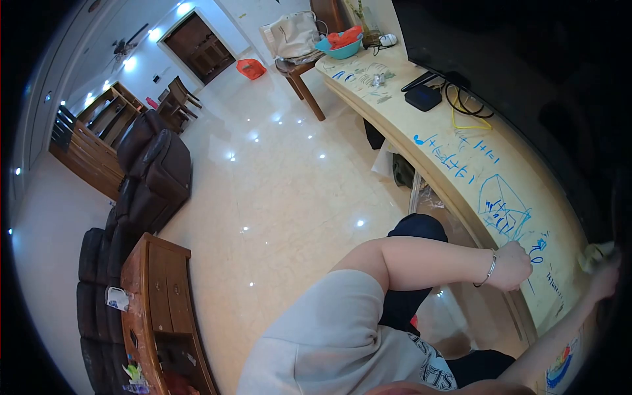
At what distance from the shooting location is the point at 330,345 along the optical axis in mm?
141

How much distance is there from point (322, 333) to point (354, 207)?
2.783 ft

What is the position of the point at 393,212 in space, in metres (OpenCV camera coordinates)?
(0.341, 0.051, 0.875)

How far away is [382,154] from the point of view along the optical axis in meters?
0.91

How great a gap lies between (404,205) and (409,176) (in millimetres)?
136

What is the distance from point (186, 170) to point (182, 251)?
0.89m

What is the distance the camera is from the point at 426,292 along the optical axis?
1.247ft

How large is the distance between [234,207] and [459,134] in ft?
4.44

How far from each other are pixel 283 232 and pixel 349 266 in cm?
83.6

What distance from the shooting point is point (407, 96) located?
528 millimetres

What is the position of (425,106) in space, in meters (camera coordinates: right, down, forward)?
(0.323, -0.283, 0.496)

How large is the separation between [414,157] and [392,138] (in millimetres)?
114

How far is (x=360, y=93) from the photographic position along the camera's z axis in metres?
0.65

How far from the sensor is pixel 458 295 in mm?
580

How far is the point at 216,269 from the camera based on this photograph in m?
1.17

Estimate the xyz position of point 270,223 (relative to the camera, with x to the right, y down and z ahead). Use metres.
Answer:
(-0.275, 0.128, 1.146)

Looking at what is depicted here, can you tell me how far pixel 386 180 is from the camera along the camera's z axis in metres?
0.96

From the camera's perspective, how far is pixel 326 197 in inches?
42.10
